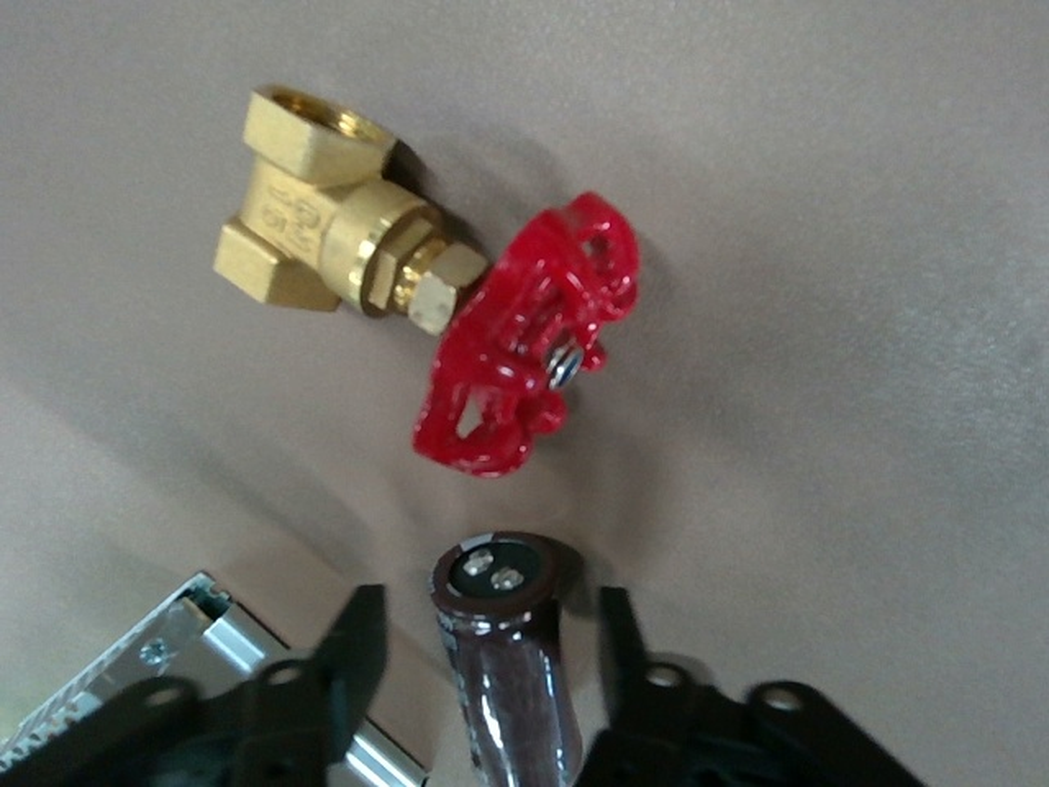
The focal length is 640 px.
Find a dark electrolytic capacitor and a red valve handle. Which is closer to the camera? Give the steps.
Dark electrolytic capacitor: pixel (497, 582), depth ~ 14.2 cm
Red valve handle: pixel (526, 332), depth ~ 9.0 cm
Compare the depths: 9.0 < 14.2
Closer: red valve handle
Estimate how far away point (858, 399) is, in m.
0.127
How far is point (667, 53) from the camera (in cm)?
10.9
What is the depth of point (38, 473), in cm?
17.9
